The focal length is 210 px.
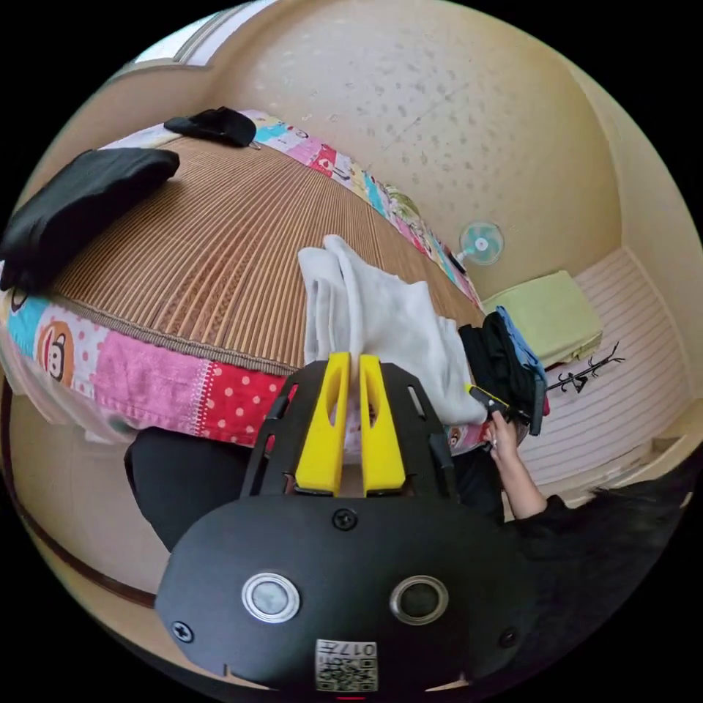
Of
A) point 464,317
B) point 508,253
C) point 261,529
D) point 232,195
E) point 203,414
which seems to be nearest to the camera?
point 261,529

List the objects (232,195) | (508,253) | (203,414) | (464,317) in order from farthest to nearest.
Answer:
(508,253)
(464,317)
(232,195)
(203,414)

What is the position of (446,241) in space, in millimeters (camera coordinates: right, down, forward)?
(882, -1122, 1686)

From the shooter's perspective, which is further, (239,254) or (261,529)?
(239,254)

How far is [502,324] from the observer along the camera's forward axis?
2.178 feet

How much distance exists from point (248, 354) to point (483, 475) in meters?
0.700

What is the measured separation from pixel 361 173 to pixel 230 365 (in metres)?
1.568

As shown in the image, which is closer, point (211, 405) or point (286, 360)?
point (211, 405)

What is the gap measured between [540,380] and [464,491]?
1.605ft

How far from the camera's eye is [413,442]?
0.074m

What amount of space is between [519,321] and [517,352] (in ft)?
6.681

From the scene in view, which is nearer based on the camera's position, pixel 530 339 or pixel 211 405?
pixel 211 405

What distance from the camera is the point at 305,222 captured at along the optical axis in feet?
1.281

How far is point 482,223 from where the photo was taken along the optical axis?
128.3 centimetres

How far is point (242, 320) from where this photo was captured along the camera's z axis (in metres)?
0.217

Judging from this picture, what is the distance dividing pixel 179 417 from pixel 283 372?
0.397 feet

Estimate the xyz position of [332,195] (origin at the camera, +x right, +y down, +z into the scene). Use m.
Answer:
(-0.074, -0.549, 0.571)

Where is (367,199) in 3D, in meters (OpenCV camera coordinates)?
(0.064, -0.765, 0.824)

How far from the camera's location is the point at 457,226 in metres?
1.536

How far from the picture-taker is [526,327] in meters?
1.929

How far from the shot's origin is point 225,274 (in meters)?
0.226

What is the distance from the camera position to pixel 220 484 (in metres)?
0.163

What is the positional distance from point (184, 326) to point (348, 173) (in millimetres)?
1254
